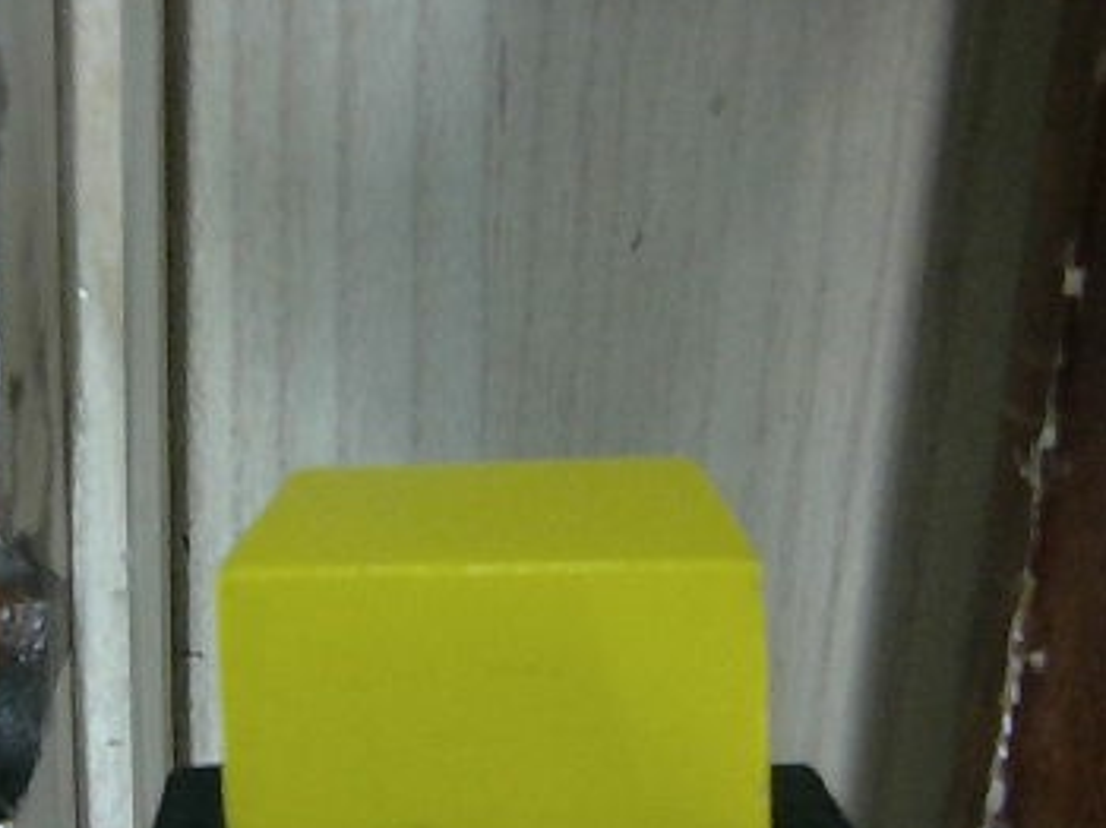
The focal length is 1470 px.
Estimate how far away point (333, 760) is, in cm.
13.3
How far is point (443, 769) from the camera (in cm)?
13.2
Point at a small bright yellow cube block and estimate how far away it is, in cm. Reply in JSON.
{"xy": [497, 668], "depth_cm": 13.1}
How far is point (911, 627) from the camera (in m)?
0.265
